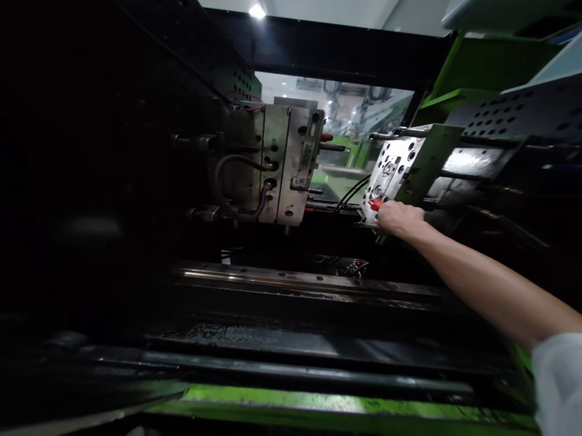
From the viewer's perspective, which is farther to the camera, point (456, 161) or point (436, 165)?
point (456, 161)

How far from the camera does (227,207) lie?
0.432m

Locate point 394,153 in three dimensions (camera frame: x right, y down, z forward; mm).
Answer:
(279, -231, 505)

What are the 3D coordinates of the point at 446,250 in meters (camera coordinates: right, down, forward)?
(0.229, 0.063, 0.271)

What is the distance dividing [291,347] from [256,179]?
0.497m

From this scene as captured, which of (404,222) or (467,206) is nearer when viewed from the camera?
(404,222)

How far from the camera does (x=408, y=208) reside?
365 mm

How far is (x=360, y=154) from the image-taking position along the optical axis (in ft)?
8.794

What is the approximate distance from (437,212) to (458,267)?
0.410 metres

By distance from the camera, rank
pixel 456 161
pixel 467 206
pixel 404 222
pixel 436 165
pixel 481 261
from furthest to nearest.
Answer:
pixel 456 161 > pixel 467 206 > pixel 436 165 > pixel 404 222 > pixel 481 261

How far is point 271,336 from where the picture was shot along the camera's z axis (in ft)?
1.361

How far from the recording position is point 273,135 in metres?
0.400

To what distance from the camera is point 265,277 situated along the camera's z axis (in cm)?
39.0

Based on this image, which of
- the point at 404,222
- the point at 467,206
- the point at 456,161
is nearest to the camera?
the point at 404,222

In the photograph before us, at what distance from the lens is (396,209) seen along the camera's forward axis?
37.1cm

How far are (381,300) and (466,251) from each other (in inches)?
8.56

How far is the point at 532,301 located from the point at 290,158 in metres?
0.461

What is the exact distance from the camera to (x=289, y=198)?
0.482 meters

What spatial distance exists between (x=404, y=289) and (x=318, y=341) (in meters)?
0.243

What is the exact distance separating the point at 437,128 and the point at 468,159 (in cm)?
21.4

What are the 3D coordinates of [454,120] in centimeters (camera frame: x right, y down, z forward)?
(59.9, -47.4, 68.1)

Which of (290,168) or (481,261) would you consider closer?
(481,261)

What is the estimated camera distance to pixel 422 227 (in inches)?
12.72
